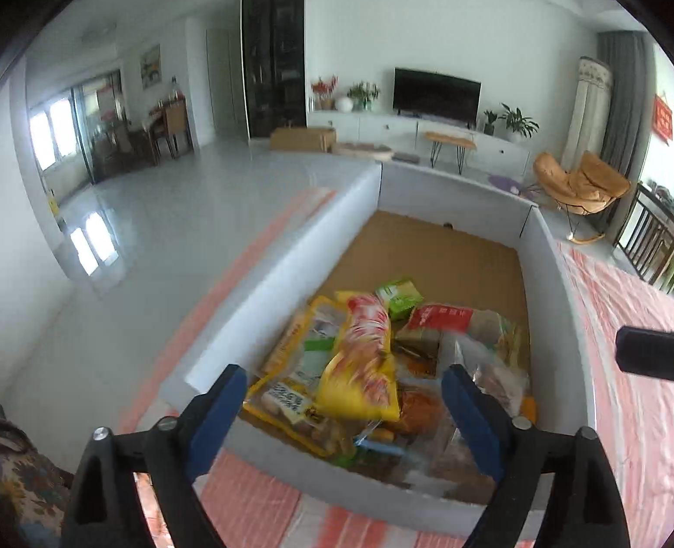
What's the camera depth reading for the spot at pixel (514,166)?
around 82.0 inches
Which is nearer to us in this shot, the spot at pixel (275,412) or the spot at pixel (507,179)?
the spot at pixel (275,412)
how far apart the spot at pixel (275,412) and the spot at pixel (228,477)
around 3.2 inches
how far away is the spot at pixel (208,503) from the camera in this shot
around 5.9 inches
